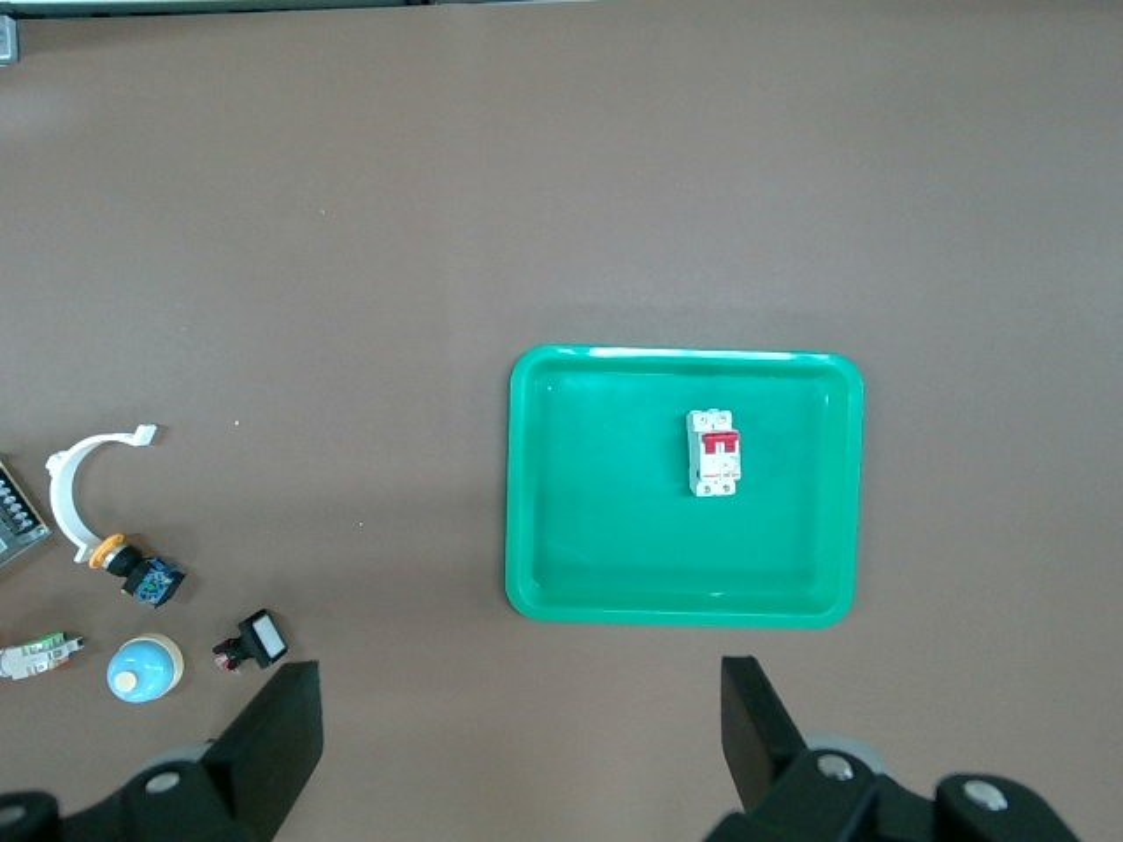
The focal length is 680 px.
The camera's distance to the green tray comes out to 67.1 centimetres.
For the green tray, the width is 33.0 centimetres.
